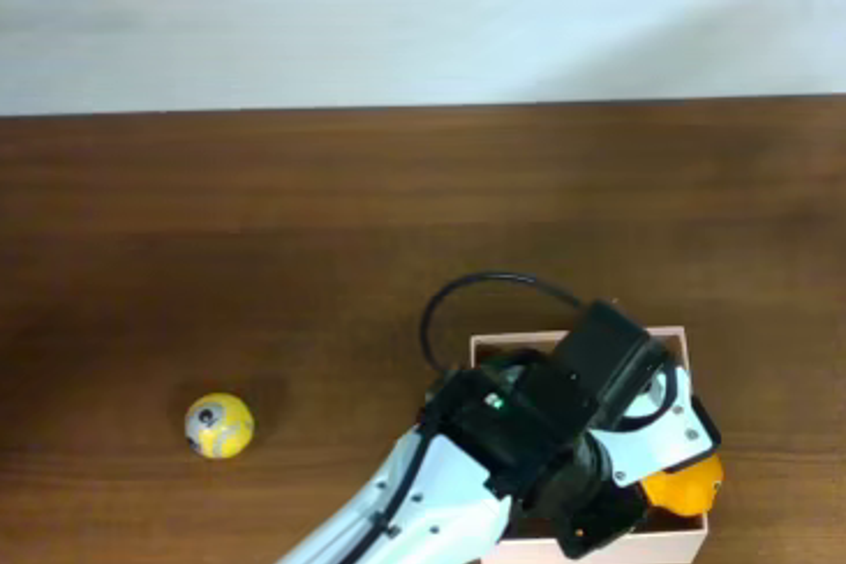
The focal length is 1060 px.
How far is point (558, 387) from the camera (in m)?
0.593
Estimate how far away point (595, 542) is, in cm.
69.6
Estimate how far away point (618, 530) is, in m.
0.693
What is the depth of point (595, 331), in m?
0.593
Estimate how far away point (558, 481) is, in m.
0.540
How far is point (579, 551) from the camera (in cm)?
69.8
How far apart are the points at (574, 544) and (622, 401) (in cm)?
12.9
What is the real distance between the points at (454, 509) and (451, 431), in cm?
4.5
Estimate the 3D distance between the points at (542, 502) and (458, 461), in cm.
5.2
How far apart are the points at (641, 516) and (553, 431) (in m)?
0.172
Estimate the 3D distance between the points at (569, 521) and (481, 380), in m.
0.186
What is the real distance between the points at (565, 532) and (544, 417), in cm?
17.7
